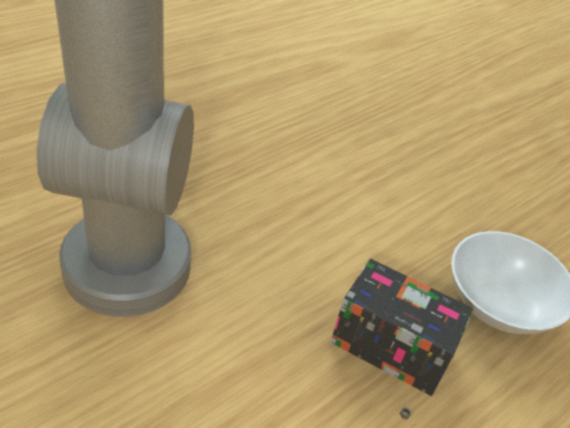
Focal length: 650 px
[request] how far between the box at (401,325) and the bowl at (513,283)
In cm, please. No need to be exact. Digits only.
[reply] 23
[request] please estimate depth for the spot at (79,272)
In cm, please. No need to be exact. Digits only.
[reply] 68
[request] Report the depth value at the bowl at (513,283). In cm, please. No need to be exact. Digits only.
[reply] 79
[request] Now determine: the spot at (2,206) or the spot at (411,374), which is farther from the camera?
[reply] spot at (2,206)
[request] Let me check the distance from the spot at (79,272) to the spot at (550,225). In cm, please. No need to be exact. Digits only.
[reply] 61
